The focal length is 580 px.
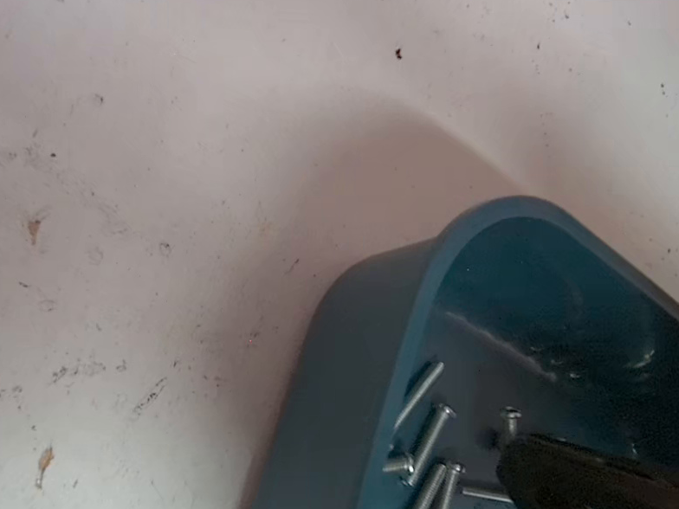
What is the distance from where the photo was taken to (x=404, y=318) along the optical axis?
5.99 inches

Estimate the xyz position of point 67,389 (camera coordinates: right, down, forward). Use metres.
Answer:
(-0.079, 0.037, 0.154)

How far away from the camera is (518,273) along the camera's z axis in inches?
8.53

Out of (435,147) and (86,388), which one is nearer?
(86,388)

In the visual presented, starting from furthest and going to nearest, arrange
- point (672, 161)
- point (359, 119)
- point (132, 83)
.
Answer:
point (672, 161)
point (359, 119)
point (132, 83)

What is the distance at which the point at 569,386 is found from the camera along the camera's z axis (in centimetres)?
29.2

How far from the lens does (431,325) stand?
0.243 metres

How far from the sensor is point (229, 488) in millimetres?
183

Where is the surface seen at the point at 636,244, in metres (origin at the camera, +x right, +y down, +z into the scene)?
(0.152, -0.002, 0.348)

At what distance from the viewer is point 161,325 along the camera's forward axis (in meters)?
0.174

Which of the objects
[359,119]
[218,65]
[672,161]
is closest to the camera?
[218,65]

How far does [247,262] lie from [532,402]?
0.155 meters

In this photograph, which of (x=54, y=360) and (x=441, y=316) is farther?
(x=441, y=316)

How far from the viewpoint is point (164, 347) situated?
0.174m

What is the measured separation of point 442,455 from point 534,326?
0.203ft

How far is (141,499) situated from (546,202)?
146mm

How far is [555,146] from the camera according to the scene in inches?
12.19

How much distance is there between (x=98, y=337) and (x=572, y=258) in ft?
0.492

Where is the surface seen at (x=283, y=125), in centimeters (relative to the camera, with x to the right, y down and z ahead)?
(-2.2, -4.2, 21.1)

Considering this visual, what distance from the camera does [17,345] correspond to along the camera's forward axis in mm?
147

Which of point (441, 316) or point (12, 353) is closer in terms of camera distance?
point (12, 353)

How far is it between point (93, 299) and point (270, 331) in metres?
0.063

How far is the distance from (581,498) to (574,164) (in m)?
0.161
